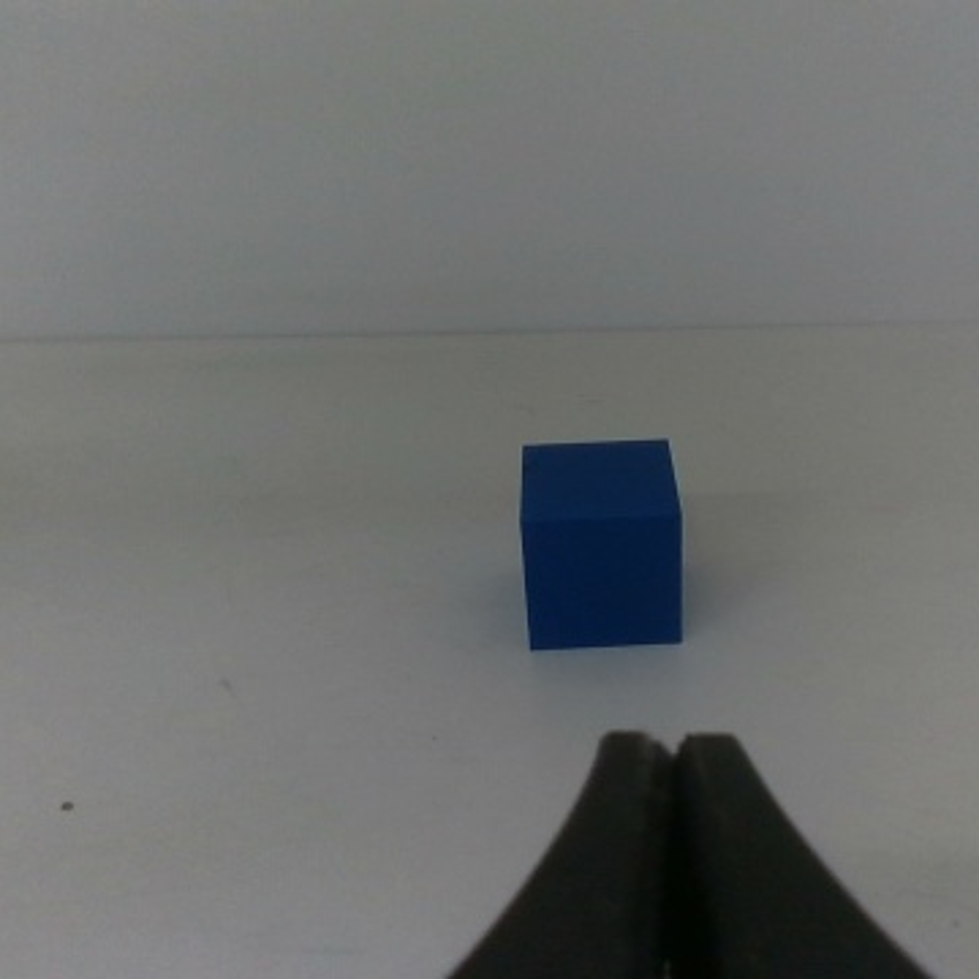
Please check if the blue cube's width goes beyond 0.02 m.

yes

In this picture, how far from the camera is the blue cube?

around 0.384 m

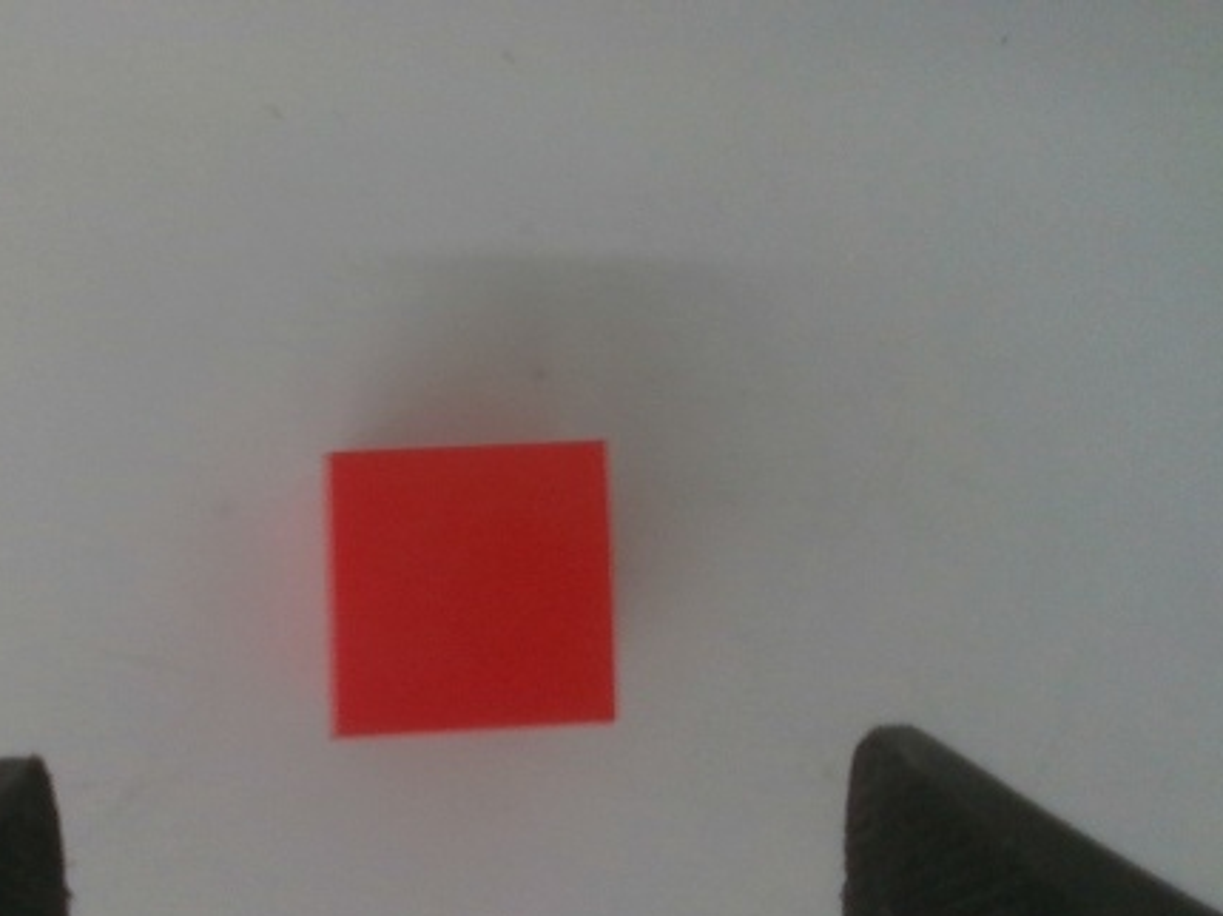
Please check if the red cube's width goes beyond 0.02 m.

yes

In this picture, how far from the camera is the red cube?

around 0.227 m

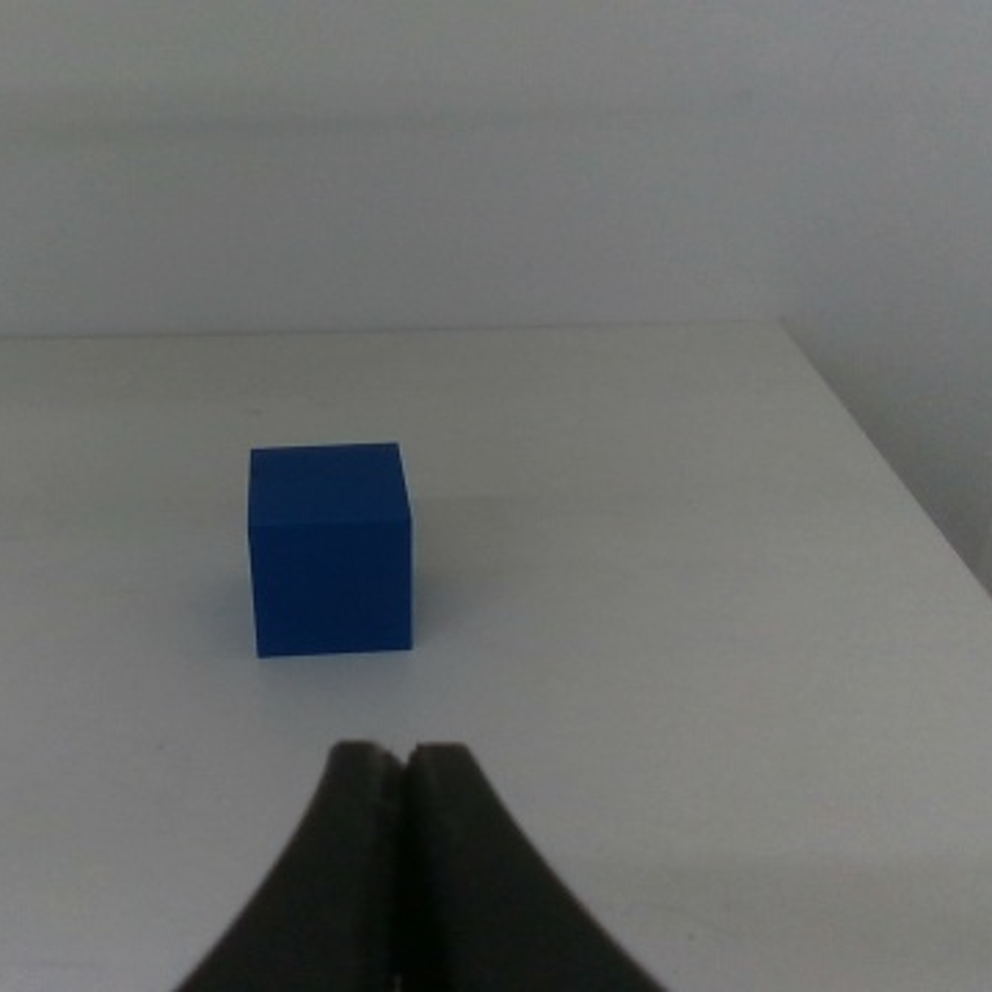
In this picture, how far from the camera is the blue cube?

around 0.383 m

